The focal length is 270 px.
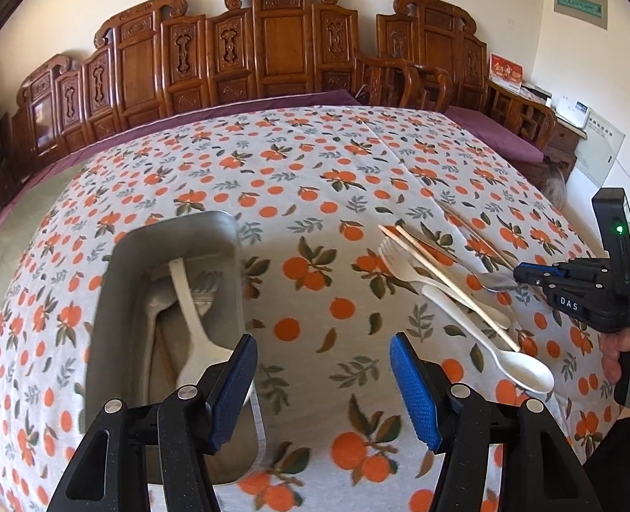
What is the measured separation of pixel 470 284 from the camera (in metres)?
0.240

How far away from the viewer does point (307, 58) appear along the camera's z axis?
3.311 ft

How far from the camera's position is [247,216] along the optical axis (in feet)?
1.000

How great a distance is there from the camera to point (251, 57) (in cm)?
96.7

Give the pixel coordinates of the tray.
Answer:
[114,305]

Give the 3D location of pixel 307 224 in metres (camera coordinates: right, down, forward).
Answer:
(-0.008, -0.034, 0.295)

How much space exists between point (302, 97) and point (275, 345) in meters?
1.131

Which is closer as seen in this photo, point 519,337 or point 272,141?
point 519,337

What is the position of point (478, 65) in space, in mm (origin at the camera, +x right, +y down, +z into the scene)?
(929, -1130, 1060)

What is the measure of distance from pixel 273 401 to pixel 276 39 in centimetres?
134.3

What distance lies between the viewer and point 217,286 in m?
0.226

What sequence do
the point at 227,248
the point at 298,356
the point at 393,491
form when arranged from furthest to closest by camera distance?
the point at 227,248, the point at 298,356, the point at 393,491

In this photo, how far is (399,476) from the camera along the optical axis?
0.425ft

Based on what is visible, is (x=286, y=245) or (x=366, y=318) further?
(x=286, y=245)

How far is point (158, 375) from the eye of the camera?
174 mm

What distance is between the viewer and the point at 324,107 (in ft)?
1.989

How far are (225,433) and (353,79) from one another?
54.05 inches

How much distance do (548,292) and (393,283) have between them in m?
0.155
